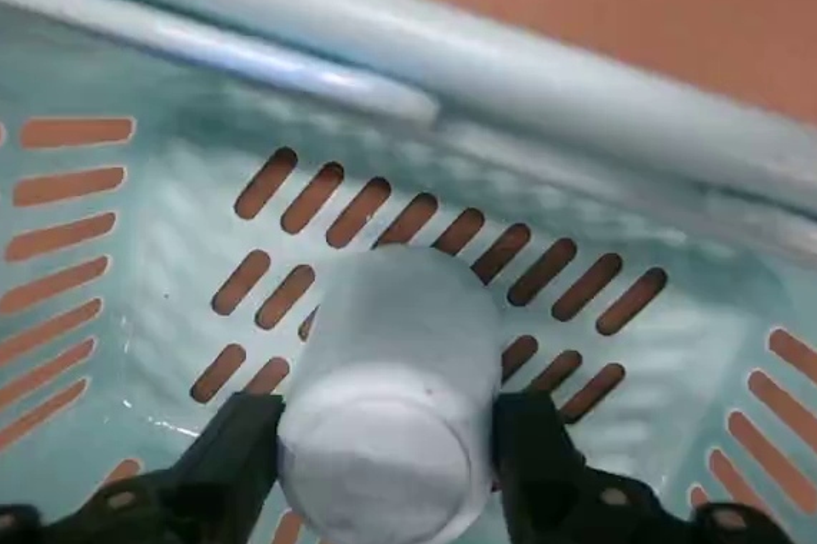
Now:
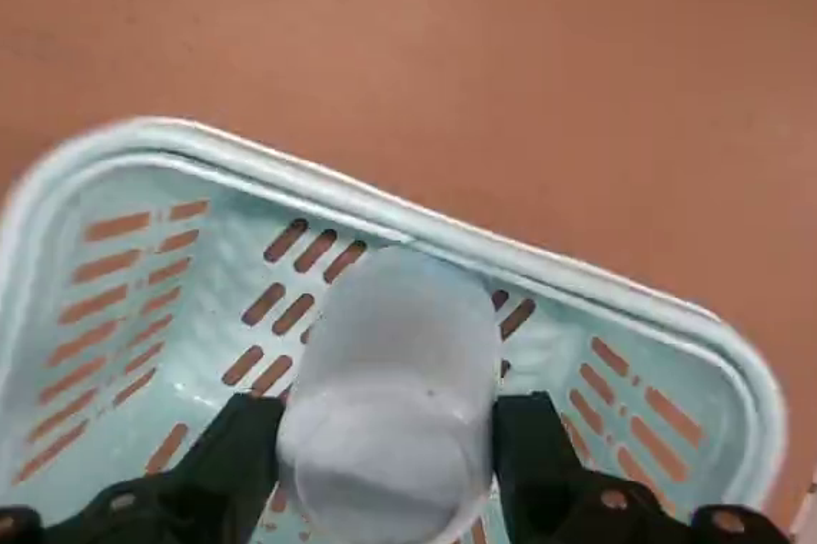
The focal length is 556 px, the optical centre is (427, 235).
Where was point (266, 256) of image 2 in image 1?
[239, 210]
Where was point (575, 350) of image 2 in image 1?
[736, 348]
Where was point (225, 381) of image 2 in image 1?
[194, 396]
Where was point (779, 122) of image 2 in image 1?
out of view
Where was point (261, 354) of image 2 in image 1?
[243, 356]
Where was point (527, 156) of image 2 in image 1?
[656, 26]
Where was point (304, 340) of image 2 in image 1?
[303, 333]
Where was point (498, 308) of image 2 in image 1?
[604, 284]
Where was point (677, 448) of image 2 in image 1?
out of view
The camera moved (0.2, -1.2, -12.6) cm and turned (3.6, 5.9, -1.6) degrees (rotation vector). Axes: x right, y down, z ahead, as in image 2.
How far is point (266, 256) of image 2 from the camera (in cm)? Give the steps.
In image 1: (239, 210)
Lens distortion: small
Corrected for the turn = (239, 210) rotated by (-3.6, -5.9, 1.6) degrees = (173, 238)
Shift in x = 173 - 266 = -93 px
Pixels from centre = 173 - 427 = -254 px
Depth = (focal length × move right - pixels from centre × move ahead) / shift = (556 × 0.2 - (-254) × (-12.6)) / (-93) = (111.2 - 3200.4) / (-93) = -3089.2 / (-93) = 33.2 cm
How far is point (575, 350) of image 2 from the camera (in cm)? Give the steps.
In image 1: (736, 348)
Lens distortion: small
Corrected for the turn = (736, 348) rotated by (-3.6, -5.9, 1.6) degrees = (665, 386)
Shift in x = 665 - 575 = 90 px
Pixels from centre = 665 - 427 = 238 px
Depth = (focal length × move right - pixels from centre × move ahead) / shift = (556 × 0.2 - 238 × (-12.6)) / 90 = (111.2 - (-2998.8)) / 90 = 3110 / 90 = 34.6 cm
